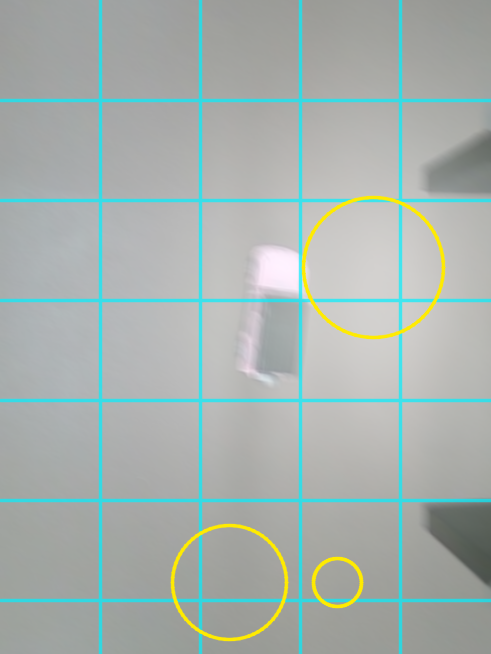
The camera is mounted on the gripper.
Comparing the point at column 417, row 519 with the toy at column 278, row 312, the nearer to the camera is the toy at column 278, row 312.
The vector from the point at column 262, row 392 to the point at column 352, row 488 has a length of 14.3 cm.
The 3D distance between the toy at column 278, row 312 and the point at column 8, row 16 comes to 37.4 cm.
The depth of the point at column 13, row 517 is 49.0 cm.
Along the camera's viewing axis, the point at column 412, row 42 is 55.7 cm out.
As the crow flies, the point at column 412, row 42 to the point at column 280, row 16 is 14.8 cm.
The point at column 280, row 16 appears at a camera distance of 52.7 cm.
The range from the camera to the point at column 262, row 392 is 53.6 cm.
